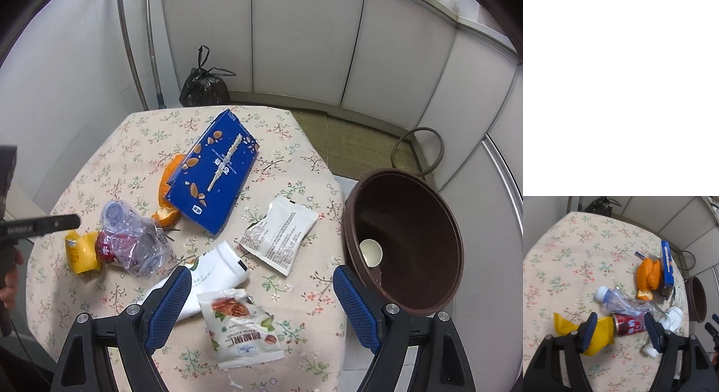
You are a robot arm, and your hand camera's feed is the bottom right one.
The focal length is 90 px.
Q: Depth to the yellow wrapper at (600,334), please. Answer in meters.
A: 0.146 m
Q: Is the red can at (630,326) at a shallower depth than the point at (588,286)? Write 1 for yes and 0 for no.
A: 1
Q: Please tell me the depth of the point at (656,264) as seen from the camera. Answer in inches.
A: 8.7 in
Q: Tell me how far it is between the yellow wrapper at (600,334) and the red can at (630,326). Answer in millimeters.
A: 54 mm
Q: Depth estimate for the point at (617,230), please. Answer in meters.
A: 0.267 m
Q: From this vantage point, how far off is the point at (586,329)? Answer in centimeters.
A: 7.8 cm
